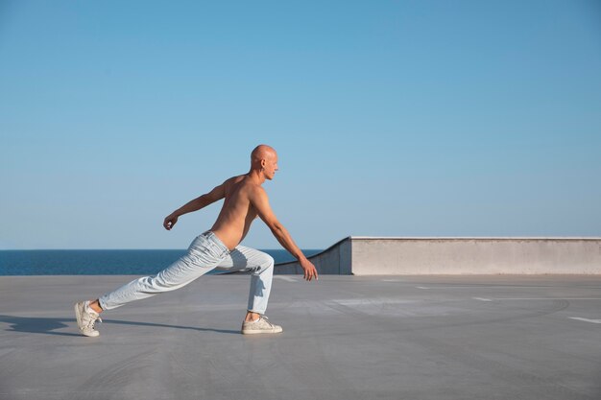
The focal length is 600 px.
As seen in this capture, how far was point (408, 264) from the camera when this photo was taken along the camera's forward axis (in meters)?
16.3

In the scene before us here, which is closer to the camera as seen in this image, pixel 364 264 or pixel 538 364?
pixel 538 364

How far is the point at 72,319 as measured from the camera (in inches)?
248

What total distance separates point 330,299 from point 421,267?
8239mm

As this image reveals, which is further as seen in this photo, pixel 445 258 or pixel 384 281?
pixel 445 258

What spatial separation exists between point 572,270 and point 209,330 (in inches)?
549

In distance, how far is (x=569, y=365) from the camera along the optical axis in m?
3.89

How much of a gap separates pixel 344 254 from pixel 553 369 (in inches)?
518

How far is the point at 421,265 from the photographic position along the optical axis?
53.4ft

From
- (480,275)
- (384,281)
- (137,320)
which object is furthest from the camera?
(480,275)

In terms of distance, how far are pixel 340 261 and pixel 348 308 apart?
10.0m

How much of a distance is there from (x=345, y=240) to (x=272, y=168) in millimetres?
11671

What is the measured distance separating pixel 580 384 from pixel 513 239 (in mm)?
13714

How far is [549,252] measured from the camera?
16.6m

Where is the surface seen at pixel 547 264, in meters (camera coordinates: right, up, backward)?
(6.79, -1.77, -16.53)

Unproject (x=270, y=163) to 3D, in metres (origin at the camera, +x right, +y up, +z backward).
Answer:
(-0.26, 0.32, -5.21)

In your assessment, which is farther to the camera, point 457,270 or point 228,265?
point 457,270

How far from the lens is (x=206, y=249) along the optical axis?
16.2 feet

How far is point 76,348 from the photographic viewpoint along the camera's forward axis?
4.52 meters

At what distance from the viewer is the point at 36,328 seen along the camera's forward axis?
5.63m

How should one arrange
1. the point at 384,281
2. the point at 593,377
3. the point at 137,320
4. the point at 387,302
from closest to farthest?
1. the point at 593,377
2. the point at 137,320
3. the point at 387,302
4. the point at 384,281

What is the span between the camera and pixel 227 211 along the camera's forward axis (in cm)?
512

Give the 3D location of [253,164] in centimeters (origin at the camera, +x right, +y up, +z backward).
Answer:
(-40, 31, -521)
